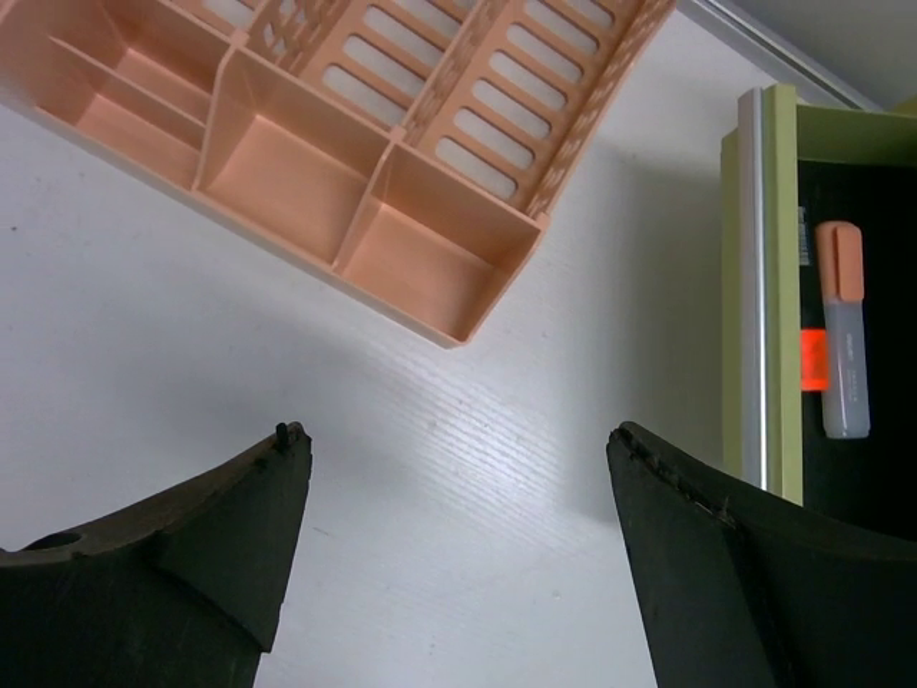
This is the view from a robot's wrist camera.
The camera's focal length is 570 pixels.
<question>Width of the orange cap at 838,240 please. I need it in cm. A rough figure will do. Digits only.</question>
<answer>2</answer>
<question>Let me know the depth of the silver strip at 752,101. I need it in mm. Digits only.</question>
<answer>261</answer>
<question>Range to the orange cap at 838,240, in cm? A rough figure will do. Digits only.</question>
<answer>31</answer>
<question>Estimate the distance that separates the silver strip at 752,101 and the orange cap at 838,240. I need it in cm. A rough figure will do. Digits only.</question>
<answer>10</answer>
